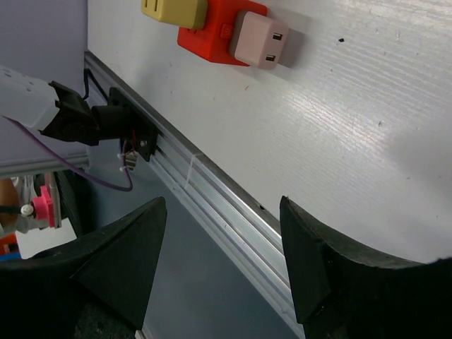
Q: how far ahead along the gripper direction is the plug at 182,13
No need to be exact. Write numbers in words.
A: one hundred sixty-seven millimetres
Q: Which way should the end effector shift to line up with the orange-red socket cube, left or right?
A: left
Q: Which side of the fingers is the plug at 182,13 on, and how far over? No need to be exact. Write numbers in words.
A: thirty-seven millimetres to the left
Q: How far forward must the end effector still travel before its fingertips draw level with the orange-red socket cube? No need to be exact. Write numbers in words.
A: one hundred sixty-seven millimetres
